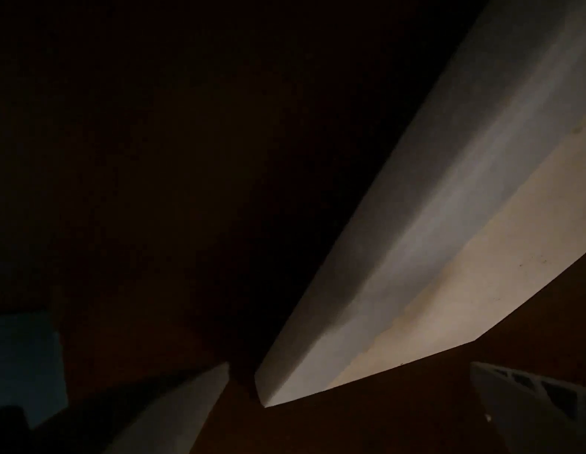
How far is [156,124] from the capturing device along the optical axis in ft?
0.317

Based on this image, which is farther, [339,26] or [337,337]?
[337,337]

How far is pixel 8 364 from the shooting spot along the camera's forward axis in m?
0.127

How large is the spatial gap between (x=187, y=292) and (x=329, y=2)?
0.447ft

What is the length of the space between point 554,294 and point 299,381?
0.196 meters

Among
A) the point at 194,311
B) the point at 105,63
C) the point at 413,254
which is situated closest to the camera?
the point at 105,63

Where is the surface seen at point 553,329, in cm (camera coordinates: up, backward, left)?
(-7.2, -22.5, -18.7)

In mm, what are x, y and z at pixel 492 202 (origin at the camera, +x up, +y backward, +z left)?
(8, -103, -60)

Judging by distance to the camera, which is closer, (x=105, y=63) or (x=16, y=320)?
(x=105, y=63)

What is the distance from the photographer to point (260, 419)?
182 millimetres

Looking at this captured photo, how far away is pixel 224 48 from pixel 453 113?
55 mm

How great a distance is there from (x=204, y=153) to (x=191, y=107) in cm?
1.7

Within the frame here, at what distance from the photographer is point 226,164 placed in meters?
0.116

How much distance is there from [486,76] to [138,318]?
0.176 m

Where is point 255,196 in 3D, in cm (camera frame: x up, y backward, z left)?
(1.1, -13.3, 1.4)

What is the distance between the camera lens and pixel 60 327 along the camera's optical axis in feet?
0.526

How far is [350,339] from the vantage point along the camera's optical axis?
149mm

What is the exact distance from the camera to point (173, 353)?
7.31 inches

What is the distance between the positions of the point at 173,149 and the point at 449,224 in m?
0.082

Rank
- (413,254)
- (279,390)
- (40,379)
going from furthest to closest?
(279,390)
(40,379)
(413,254)

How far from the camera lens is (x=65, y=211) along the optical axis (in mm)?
110

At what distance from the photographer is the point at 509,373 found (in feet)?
0.282

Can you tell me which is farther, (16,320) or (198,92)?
(16,320)
